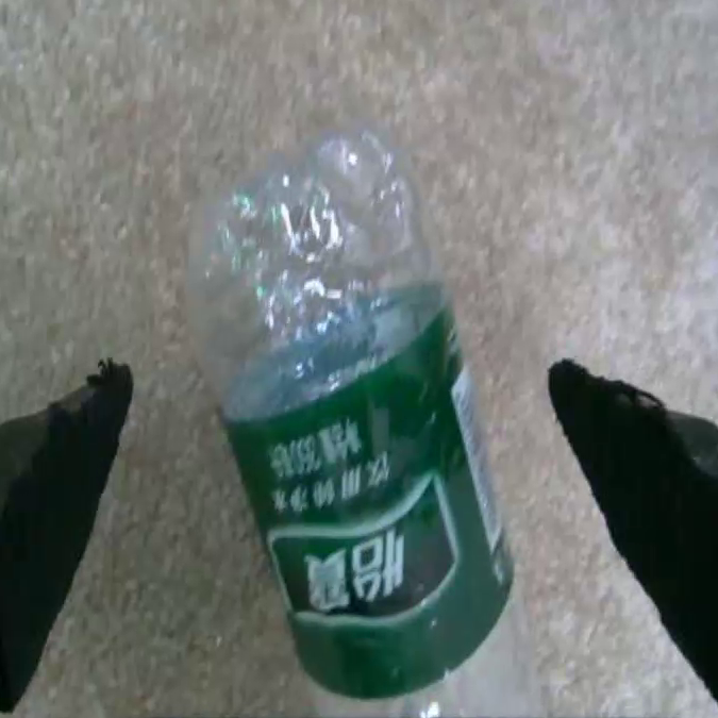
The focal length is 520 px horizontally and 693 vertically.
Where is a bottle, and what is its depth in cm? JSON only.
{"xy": [321, 317], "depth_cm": 10.4}
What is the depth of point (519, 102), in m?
0.20
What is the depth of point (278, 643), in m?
0.17
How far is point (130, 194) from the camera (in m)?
0.15
